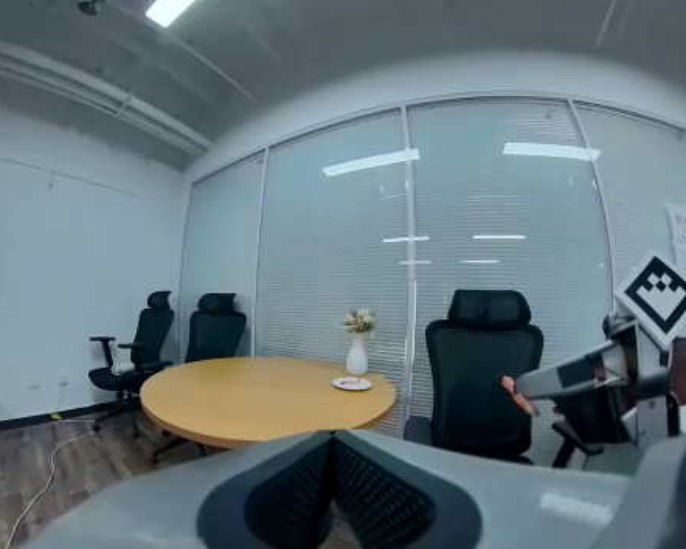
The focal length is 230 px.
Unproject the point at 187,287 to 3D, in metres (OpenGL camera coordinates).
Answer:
(-1.540, -0.095, -2.037)

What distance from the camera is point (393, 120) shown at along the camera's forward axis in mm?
1430

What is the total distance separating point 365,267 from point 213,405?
1045mm

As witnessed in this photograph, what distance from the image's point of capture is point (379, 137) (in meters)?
1.451

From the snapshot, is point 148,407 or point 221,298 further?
point 221,298

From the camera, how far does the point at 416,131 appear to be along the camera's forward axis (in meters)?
1.358

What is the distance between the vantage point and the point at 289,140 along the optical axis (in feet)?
5.719

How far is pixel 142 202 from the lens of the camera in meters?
1.913

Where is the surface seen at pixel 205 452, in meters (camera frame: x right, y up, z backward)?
(-0.925, -1.187, -1.149)

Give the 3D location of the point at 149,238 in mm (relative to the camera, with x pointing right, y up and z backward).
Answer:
(-1957, 437, -1969)

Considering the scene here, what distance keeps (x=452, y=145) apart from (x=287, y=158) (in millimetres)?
1159

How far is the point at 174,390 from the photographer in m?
0.614

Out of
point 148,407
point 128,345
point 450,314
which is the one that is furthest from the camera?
point 128,345

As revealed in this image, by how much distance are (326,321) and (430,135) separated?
1308 millimetres

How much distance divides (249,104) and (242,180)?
93.2 centimetres

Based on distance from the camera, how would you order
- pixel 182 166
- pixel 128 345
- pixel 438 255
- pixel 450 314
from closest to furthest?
pixel 450 314, pixel 438 255, pixel 128 345, pixel 182 166

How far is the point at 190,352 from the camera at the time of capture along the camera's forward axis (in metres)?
1.523

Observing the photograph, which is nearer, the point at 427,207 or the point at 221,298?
the point at 427,207

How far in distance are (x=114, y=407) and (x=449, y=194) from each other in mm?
2993

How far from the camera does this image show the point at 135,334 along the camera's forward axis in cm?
172.2

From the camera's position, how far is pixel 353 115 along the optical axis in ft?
4.995

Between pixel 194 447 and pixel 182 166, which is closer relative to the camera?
pixel 194 447

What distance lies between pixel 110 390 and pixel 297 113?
2670 millimetres
